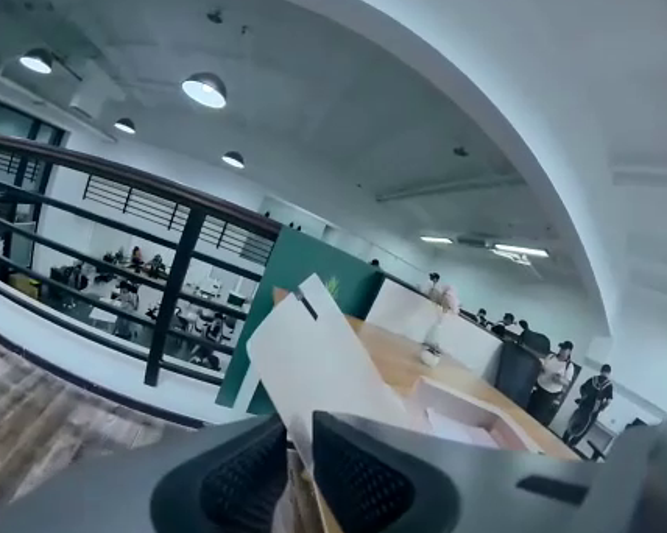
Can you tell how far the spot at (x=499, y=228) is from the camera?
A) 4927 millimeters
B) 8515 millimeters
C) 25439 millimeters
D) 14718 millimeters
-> A)
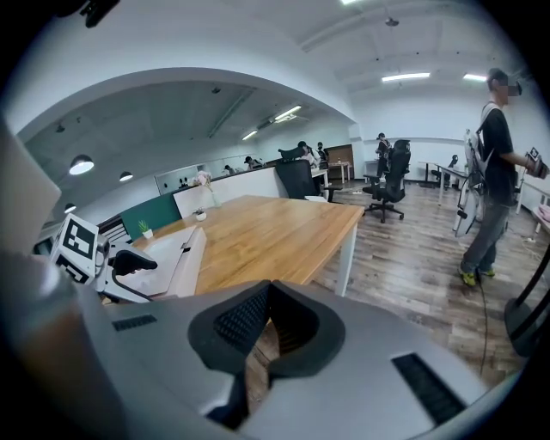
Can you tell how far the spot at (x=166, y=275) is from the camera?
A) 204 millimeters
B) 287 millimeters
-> A)
